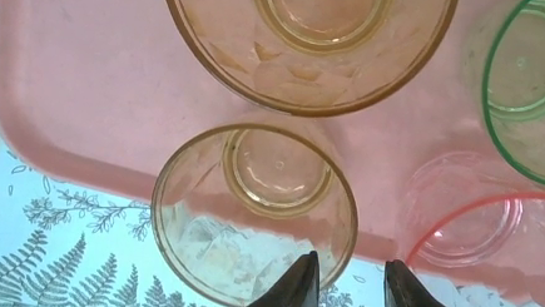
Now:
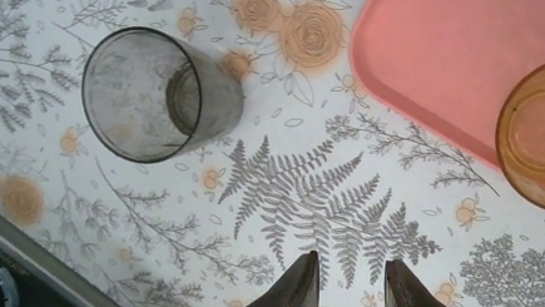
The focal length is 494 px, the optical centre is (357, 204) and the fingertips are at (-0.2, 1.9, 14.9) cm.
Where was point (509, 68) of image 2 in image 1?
[211, 101]
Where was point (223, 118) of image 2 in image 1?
out of view
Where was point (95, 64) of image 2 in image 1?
out of view
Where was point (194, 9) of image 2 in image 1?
out of view
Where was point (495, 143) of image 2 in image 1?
[229, 188]
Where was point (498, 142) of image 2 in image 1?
[231, 187]
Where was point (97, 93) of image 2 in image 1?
out of view
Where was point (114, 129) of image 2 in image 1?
out of view
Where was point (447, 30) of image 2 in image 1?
[118, 69]
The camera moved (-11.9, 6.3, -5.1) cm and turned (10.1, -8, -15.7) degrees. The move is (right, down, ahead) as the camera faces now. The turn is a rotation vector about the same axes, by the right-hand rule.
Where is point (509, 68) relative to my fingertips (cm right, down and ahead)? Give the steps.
In image 1: (211, 101)
Lens distortion: small
Without the rotation = (211, 101) rotated by (-10.1, 8, 15.7) degrees = (305, 166)
Parallax in x = 305 - 509 = -204 px
Pixels from centre = 305 - 357 = -52 px
Depth = (focal length * move right - pixels from centre * move ahead) / parallax = (494 * (-11.9) - (-52) * (-5.1)) / (-204) = (-5878.6 - 265.2) / (-204) = -6143.8 / (-204) = 30.1 cm
Right of the camera = (x - centre x) * depth / focal length = (509 - 357) * 30.1 / 494 = 9.3 cm
Down from the camera = (y - centre y) * depth / focal length = (68 - 204) * 30.1 / 494 = -8.3 cm
From the fingertips = (right, down, depth) - fingertips = (9.3, -8.3, 30.1) - (-0.2, 1.9, 14.9) = (9.5, -10.2, 15.2) cm
Between the fingers? no
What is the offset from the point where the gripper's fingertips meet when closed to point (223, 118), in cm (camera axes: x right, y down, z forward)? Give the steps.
In image 1: out of view, so can't triangulate
Depth ≈ 30.2 cm
Right of the camera = (x - centre x) * depth / focal length = (223 - 357) * 30.2 / 494 = -8.2 cm
Down from the camera = (y - centre y) * depth / focal length = (118 - 204) * 30.2 / 494 = -5.3 cm
From the fingertips = (right, down, depth) - fingertips = (-8.2, -5.3, 30.2) - (-0.2, 1.9, 14.9) = (-8.0, -7.2, 15.3) cm
Between the fingers? no
